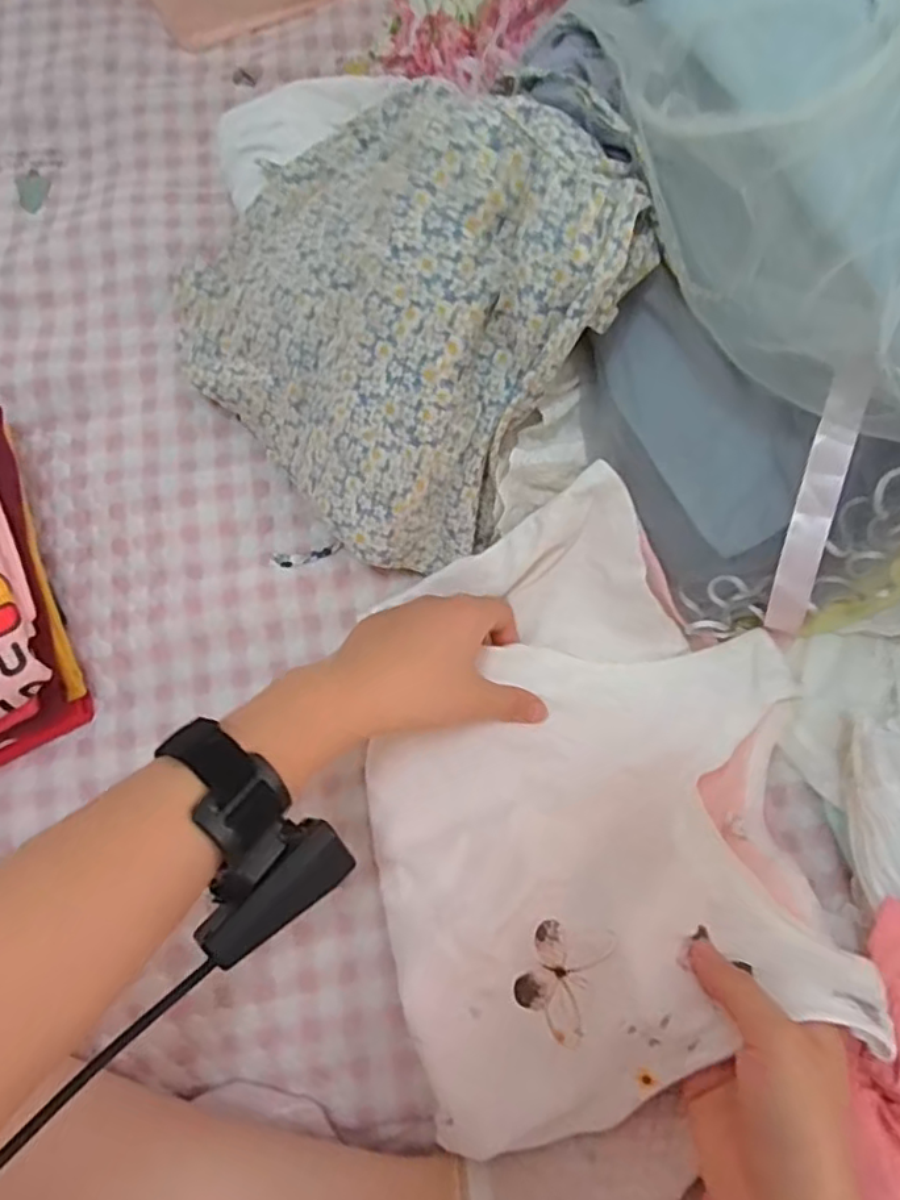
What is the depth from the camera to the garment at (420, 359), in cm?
43.1
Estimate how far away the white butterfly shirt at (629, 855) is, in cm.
40.5
